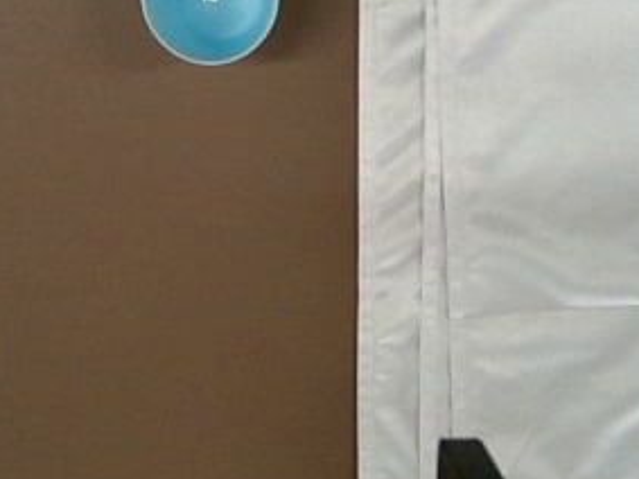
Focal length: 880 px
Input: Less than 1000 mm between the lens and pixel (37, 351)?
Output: yes
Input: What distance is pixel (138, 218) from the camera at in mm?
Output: 584
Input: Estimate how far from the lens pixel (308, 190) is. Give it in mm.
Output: 582
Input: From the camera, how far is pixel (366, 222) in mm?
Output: 587
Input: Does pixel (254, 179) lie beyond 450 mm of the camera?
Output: yes
